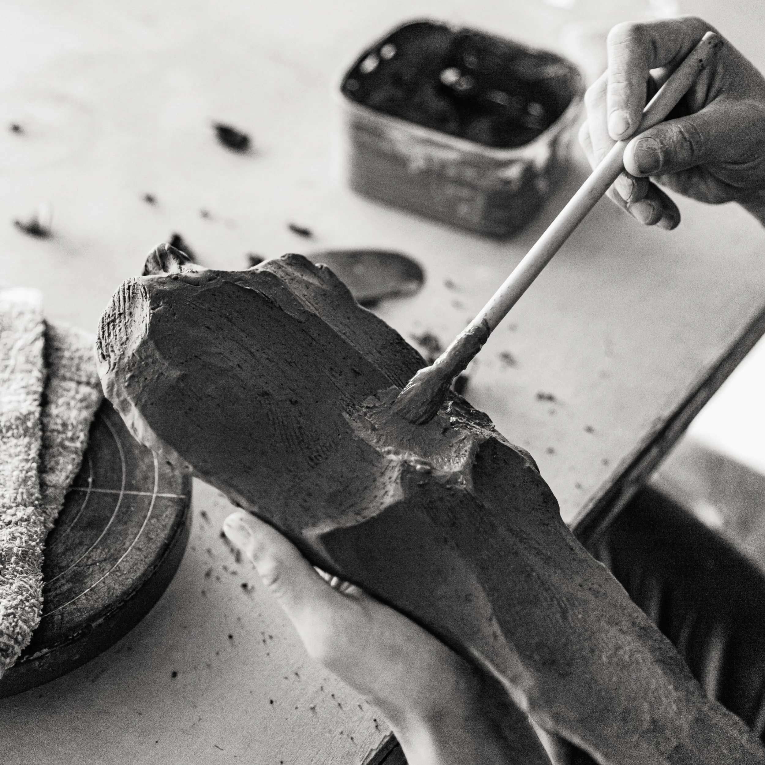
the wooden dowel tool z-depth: 54.9 centimeters
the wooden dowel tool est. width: 0.9 centimeters
